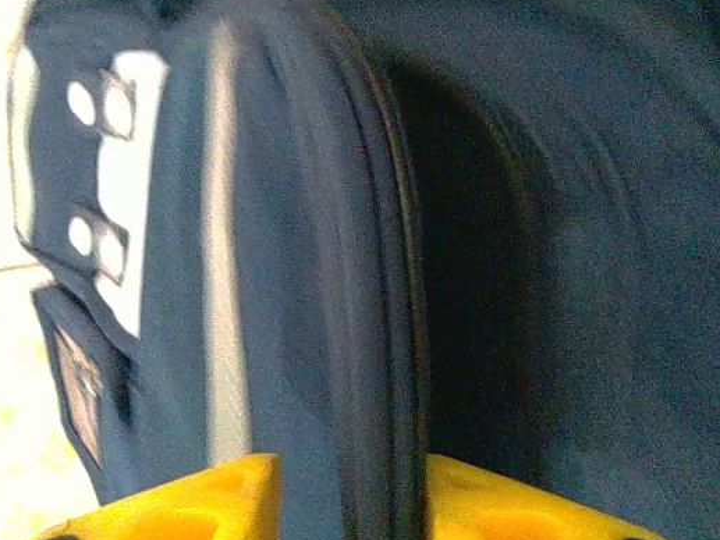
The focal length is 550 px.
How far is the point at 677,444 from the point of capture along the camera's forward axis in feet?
0.366

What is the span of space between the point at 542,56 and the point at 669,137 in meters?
0.030

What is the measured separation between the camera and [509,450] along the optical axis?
0.122 m

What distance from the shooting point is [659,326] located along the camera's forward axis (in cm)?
11.1

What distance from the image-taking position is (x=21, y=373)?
724 mm

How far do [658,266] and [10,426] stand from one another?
31.73 inches

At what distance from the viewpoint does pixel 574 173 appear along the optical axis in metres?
0.114

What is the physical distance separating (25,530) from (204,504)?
0.765 metres

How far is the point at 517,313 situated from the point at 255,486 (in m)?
0.068

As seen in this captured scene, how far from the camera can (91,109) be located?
0.234m

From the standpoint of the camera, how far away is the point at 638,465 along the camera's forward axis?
114 mm

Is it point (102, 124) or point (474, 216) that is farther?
point (102, 124)

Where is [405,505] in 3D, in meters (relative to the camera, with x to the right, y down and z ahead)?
(0.006, 0.032, 0.073)

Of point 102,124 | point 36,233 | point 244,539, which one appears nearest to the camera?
point 244,539

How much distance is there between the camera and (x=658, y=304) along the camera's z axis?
11.1 centimetres

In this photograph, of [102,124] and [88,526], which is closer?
[88,526]

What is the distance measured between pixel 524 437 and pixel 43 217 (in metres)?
0.275

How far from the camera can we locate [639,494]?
114 mm

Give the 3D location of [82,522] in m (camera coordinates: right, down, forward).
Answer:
(-0.035, 0.032, 0.066)

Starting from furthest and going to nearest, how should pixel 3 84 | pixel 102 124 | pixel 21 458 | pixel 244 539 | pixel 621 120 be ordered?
pixel 21 458 → pixel 3 84 → pixel 102 124 → pixel 621 120 → pixel 244 539

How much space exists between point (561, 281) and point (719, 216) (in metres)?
0.032

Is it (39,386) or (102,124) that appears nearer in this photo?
(102,124)

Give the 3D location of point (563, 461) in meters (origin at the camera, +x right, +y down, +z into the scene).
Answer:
(0.044, 0.042, 0.118)
